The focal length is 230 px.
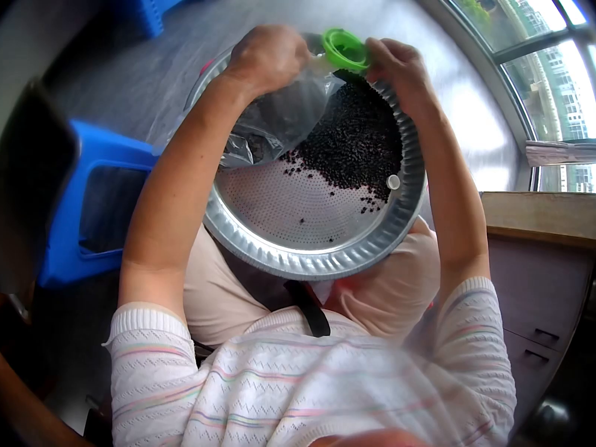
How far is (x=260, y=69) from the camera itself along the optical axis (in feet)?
0.529

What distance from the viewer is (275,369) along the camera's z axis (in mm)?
192

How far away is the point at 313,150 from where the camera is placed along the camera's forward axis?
429mm

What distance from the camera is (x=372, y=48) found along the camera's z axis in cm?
19.8

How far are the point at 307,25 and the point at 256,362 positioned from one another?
108.2cm

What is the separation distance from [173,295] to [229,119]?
0.558 ft

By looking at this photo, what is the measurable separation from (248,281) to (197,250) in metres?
0.522

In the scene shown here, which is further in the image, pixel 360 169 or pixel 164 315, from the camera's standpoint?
pixel 360 169

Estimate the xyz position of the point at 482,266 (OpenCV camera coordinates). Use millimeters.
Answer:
(241, 58, 224)

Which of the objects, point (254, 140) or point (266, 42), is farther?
point (254, 140)

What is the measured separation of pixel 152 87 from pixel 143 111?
0.094m

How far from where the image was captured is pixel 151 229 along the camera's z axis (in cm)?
17.3

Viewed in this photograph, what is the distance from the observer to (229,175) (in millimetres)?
401

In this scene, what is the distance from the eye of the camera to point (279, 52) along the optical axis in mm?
163

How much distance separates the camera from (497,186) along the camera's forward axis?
105.9cm

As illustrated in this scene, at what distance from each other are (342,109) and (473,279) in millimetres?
399

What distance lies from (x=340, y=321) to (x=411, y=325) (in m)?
0.140

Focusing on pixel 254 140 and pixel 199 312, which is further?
pixel 254 140

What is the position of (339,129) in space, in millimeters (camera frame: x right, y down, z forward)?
(84, -190, 433)

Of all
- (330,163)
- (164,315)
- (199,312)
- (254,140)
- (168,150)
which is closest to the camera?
(164,315)

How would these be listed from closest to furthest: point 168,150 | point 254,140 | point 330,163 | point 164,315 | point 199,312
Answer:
point 164,315
point 168,150
point 199,312
point 254,140
point 330,163

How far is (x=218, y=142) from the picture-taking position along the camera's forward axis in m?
0.185

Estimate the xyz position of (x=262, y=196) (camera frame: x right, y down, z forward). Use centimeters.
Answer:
(-6.7, -5.0, 42.4)
